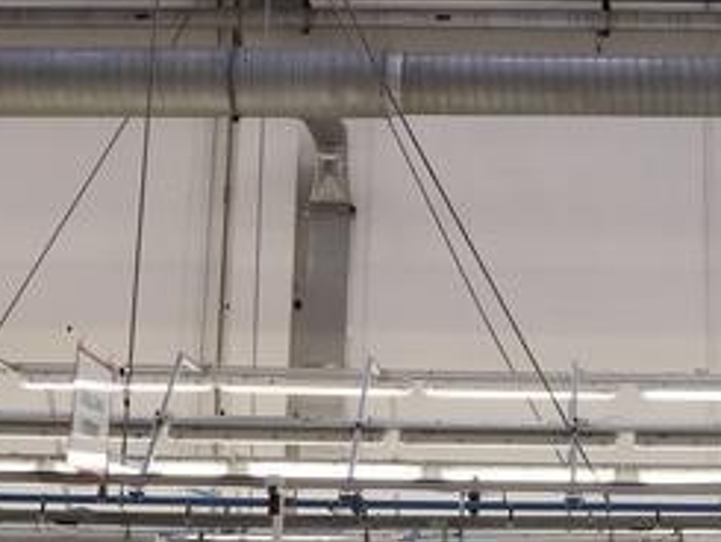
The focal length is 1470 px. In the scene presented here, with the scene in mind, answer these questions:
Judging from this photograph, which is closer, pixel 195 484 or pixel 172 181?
pixel 195 484

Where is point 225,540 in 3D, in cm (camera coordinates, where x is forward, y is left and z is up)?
(1159, 101, -206)

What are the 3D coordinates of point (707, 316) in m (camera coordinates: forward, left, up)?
(13.61, -3.23, -0.41)

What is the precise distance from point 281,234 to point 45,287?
2279 mm

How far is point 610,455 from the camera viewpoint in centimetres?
1325

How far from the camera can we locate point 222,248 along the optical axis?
14.5 metres

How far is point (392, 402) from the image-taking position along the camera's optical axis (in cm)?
1340

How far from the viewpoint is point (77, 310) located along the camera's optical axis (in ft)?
48.3

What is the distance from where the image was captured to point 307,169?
14.5 m

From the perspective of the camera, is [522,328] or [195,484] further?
[522,328]

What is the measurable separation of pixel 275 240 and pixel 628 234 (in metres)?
3.31

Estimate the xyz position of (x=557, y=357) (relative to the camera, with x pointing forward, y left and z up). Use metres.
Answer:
(13.80, -1.83, -0.80)

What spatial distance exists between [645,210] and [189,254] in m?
4.31

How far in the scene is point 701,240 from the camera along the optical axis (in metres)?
13.8

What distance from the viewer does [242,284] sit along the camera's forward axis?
46.9 feet

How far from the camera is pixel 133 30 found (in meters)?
15.3

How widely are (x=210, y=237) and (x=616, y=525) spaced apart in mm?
5285

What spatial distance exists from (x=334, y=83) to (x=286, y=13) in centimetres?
307

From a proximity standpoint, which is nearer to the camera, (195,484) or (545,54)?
(195,484)

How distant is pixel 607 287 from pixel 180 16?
188 inches

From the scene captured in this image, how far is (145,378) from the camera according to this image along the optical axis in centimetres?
1112
